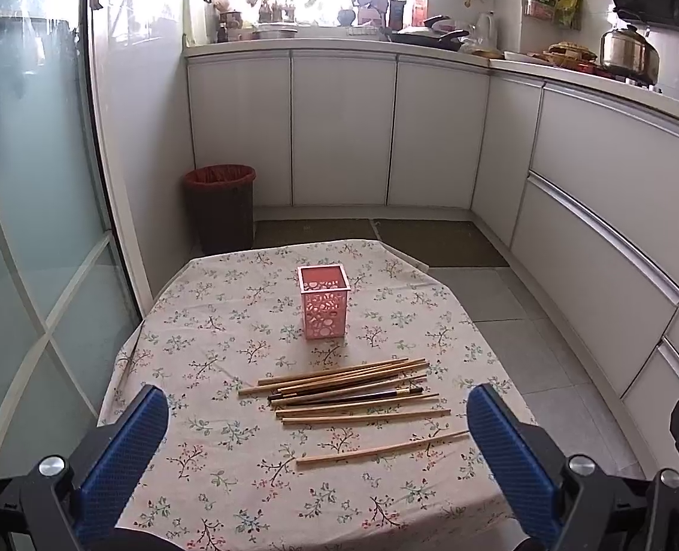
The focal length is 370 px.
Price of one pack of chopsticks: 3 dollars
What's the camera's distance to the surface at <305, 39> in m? 1.155 m
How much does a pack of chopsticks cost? 3 dollars
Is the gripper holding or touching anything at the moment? No, it's not holding anything
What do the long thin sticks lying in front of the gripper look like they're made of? Most of them look like they are made of wood or bamboo.
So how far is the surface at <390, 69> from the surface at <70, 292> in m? 1.313 m
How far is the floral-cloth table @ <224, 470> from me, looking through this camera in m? 0.402 m
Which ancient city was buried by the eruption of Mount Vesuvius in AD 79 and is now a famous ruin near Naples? Pompeii
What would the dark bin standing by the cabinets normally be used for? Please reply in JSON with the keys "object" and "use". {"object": "bin", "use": "holding rubbish"}
